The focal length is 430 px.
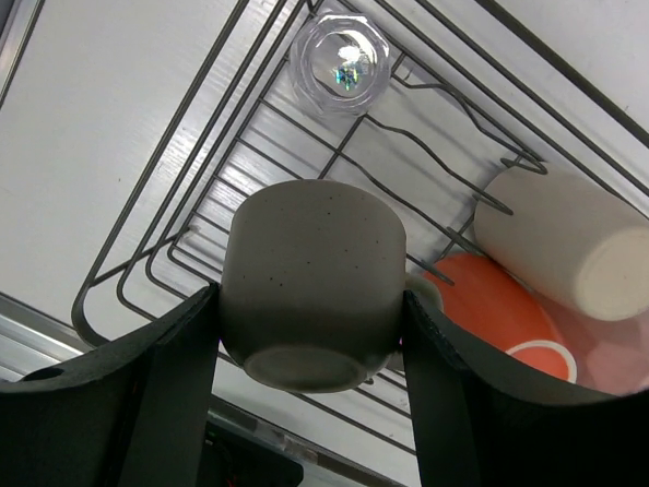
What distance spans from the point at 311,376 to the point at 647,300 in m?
0.190

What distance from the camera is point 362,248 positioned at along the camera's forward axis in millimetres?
129

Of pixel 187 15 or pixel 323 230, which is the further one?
pixel 187 15

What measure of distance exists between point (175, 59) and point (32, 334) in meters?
0.251

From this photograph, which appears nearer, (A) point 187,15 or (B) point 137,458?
(B) point 137,458

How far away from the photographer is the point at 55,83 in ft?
0.955

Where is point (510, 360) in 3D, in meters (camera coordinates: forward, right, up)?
(0.086, 0.038, -0.024)

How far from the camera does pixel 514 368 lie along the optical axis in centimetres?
8.1

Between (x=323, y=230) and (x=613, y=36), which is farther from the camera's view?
(x=613, y=36)

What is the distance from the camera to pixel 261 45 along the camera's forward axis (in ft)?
0.942

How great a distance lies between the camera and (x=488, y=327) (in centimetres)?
24.3

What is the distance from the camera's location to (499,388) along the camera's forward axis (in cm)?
6.7

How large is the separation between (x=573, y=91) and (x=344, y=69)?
0.198 meters

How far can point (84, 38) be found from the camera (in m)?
0.283

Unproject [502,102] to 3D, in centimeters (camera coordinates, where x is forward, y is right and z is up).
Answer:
(30.3, 12.7, 10.1)

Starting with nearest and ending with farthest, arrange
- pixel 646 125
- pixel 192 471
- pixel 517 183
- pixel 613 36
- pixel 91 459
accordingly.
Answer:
pixel 91 459 → pixel 192 471 → pixel 517 183 → pixel 613 36 → pixel 646 125

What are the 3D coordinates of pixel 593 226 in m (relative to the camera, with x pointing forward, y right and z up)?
(0.211, 0.135, 0.009)

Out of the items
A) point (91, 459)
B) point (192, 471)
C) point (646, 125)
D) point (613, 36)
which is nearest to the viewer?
point (91, 459)

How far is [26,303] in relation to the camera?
34.4cm

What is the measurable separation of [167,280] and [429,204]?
0.215 meters

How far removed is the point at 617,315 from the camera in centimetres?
21.8

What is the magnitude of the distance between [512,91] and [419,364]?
0.259m

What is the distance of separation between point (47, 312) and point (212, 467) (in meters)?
0.188
